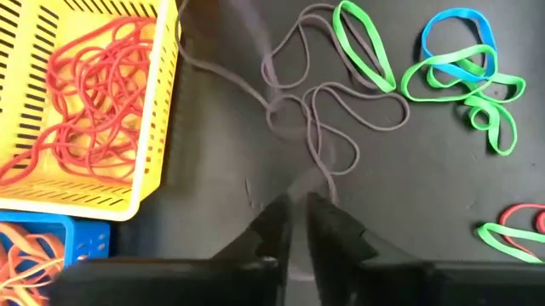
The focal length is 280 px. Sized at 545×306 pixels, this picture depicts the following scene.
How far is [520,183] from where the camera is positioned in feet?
0.678

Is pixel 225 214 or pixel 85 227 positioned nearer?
pixel 85 227

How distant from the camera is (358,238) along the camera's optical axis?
0.223 ft

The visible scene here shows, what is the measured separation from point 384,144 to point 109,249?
0.717ft

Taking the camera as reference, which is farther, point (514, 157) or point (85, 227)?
point (514, 157)

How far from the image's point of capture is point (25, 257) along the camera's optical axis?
18.6 cm

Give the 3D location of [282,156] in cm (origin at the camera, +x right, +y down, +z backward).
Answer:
(0.5, 0.1, -20.7)

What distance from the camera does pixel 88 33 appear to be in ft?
0.680

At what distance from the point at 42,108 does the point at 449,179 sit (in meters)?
0.305

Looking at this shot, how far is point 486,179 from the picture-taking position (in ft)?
0.678

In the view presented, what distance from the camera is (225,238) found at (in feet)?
0.664

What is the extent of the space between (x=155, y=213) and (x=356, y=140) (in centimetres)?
16.0

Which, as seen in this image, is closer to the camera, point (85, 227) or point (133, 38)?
point (85, 227)

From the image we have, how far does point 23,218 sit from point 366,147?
21.6 cm

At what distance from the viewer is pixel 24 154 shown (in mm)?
186

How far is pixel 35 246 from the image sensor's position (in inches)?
7.26

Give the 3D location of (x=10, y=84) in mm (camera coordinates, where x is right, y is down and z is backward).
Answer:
(-172, -46, -178)

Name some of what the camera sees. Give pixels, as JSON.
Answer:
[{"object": "yellow basket", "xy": [157, 101]}]
